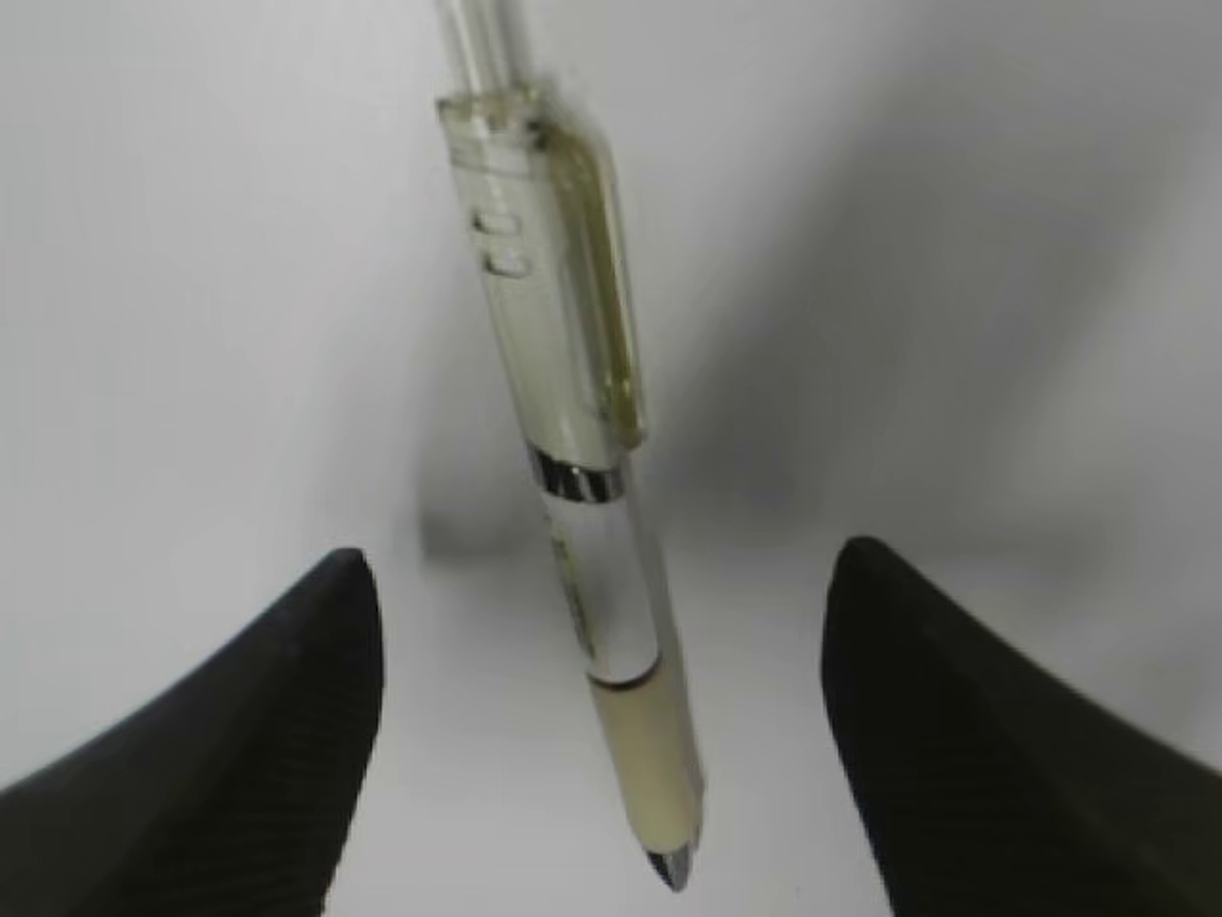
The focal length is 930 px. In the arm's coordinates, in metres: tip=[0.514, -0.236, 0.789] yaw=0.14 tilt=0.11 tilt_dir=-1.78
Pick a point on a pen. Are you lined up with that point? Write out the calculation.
Pen: pixel (531, 176)
Going straight down, the gripper lands at: (607, 583)
Gap right in the image ~ -0.008 m
Gap up in the image ~ 0.056 m
Image right, in the arm's axes = (cos(yaw), sin(yaw)) = (cos(0.14), sin(0.14)) = (0.990, 0.140)
Image up, in the arm's axes = (-sin(yaw), cos(yaw)) = (-0.140, 0.990)
Move = gap right * image right + gap up * image up = -0.008 * (0.990, 0.140) + 0.056 * (-0.140, 0.990) = (-0.016, 0.054) m
Goal = tip + move = (0.514, -0.236) + (-0.016, 0.054) = (0.498, -0.182) m
Length of the move = sqrt((-0.016)**2 + 0.054**2) = 0.056 m
Lined up (within 0.02 m)? 0.056 >= 0.02, so no
